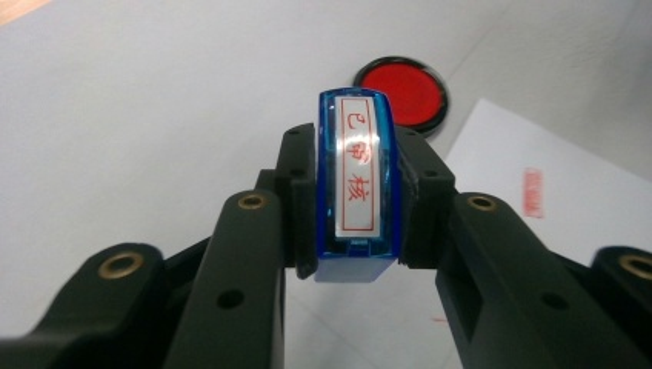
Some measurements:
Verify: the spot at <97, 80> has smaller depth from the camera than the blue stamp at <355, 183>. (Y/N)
N
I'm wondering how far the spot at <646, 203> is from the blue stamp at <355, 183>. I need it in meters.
roughly 0.233 meters
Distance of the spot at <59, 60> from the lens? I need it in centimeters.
roughly 24.4 centimeters
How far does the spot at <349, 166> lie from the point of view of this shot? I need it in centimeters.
roughly 9.8 centimeters
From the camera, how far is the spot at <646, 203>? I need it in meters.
roughly 0.216 meters
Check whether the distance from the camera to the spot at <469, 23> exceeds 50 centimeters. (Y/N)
N
